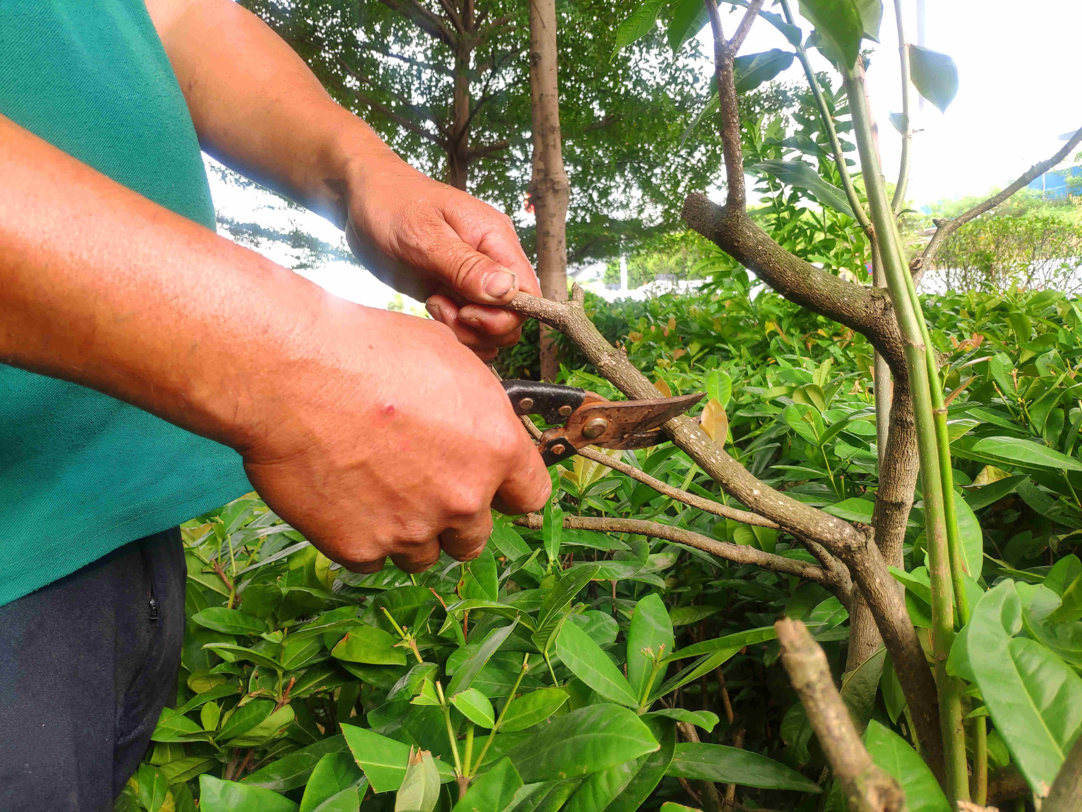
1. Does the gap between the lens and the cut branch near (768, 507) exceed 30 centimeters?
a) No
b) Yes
b
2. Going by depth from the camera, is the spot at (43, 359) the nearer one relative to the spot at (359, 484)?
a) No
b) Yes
b
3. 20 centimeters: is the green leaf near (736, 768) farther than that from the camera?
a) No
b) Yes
b
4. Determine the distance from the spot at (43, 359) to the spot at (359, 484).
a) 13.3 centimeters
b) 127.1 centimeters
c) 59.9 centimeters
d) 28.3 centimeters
a
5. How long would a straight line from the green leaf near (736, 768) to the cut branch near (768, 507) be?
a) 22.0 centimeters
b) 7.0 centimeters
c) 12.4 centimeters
c
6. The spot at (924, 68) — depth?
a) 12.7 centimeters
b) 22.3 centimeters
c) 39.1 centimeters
c
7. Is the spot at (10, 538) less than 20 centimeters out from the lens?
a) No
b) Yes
a
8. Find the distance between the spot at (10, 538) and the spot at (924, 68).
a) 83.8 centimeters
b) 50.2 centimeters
b
